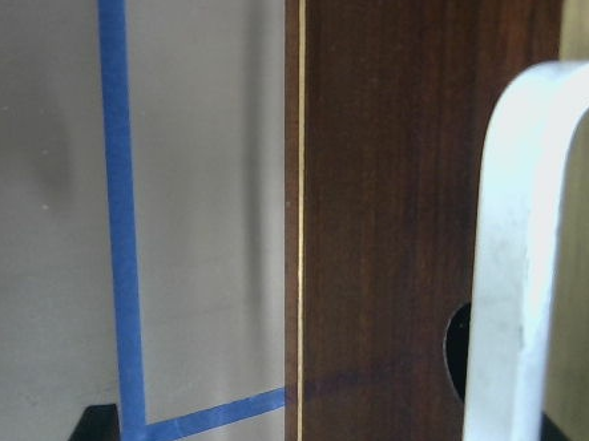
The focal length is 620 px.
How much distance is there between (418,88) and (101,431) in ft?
0.433

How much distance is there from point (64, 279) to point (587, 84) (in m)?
0.182

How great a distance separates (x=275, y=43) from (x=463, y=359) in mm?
146

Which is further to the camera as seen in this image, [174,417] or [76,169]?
[174,417]

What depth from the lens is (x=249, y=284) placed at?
0.269m

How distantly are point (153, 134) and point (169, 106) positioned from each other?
0.012 m

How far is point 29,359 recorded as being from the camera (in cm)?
22.3

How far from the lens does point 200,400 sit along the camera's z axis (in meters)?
0.266

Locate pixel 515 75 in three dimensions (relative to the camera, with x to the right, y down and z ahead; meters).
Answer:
(0.057, -0.038, 0.163)

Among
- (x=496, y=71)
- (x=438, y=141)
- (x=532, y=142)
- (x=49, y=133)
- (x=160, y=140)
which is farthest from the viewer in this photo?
(x=160, y=140)

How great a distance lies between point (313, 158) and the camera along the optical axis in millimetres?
246

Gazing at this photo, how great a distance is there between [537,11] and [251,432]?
0.213 metres

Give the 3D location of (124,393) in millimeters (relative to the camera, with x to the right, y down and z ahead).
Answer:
(-68, 69, 246)

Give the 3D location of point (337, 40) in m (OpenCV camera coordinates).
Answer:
(0.015, -0.066, 0.223)

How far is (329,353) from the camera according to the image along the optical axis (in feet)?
0.836

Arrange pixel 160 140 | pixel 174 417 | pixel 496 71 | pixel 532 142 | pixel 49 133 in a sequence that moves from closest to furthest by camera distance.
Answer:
pixel 532 142, pixel 496 71, pixel 49 133, pixel 160 140, pixel 174 417

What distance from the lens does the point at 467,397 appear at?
13.2 centimetres

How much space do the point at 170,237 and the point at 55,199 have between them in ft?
0.157

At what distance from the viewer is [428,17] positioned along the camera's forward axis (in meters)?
0.184

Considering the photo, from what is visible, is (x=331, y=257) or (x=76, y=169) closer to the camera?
(x=76, y=169)

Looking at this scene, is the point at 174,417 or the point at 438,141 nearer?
the point at 438,141

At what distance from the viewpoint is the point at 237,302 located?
267 mm

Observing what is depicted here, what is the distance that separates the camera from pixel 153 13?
224mm
